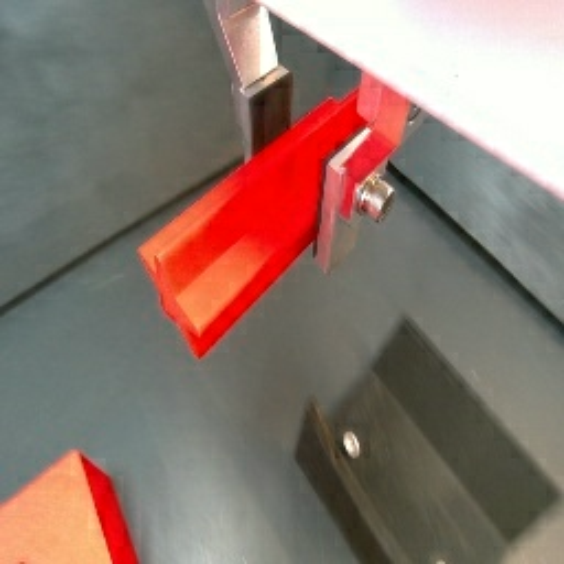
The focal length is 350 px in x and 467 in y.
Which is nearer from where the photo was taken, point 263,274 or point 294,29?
point 263,274

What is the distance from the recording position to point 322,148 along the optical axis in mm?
141

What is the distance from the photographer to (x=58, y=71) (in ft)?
0.90

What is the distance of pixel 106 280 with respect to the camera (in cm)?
29.5

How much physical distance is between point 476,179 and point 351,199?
0.869 ft

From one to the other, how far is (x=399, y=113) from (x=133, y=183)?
0.27 meters

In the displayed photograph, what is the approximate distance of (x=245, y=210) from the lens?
12.2cm

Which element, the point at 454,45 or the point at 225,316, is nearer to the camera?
the point at 454,45

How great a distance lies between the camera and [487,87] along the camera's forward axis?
61 mm

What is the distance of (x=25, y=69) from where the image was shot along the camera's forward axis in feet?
0.87

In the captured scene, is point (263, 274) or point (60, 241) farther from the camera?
point (60, 241)

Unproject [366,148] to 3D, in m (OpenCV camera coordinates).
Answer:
(0.030, -0.033, 0.113)

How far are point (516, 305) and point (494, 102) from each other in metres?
0.30

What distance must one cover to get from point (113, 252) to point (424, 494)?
28.6cm

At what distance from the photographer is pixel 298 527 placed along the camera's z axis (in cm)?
22.0

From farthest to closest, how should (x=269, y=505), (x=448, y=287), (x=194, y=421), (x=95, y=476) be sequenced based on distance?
(x=448, y=287) → (x=194, y=421) → (x=269, y=505) → (x=95, y=476)

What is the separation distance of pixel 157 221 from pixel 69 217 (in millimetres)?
73

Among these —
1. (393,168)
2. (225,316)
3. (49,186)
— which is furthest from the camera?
(393,168)

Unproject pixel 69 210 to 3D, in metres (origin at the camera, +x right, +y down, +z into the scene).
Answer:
(-0.174, -0.047, 0.289)

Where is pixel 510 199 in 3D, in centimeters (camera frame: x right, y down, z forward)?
(21.0, -5.7, 30.5)

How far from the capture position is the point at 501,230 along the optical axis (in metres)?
0.31

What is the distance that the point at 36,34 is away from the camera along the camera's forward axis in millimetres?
267

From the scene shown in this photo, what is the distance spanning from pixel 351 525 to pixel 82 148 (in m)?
0.29
